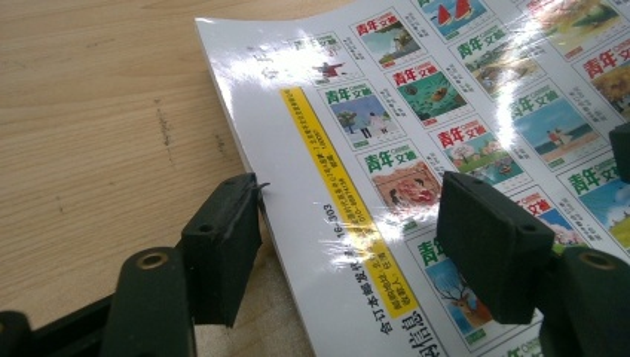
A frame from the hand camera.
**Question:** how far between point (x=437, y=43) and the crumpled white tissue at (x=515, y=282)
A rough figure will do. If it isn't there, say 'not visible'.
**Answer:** not visible

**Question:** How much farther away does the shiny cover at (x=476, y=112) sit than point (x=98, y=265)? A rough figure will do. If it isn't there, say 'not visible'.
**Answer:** 27 millimetres

